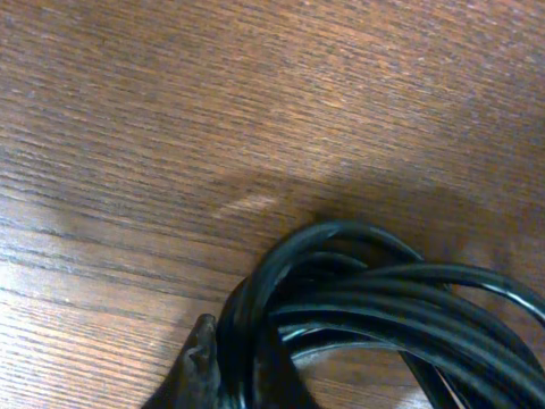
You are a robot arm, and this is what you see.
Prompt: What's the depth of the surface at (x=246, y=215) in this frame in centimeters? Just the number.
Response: 10.5

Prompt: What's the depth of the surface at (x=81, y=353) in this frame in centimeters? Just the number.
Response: 10.8

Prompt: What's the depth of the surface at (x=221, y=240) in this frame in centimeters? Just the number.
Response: 10.6

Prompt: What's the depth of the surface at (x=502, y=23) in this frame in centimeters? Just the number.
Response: 10.2

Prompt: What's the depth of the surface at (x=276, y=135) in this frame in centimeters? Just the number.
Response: 10.2

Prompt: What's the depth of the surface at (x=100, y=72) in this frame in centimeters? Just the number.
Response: 9.3

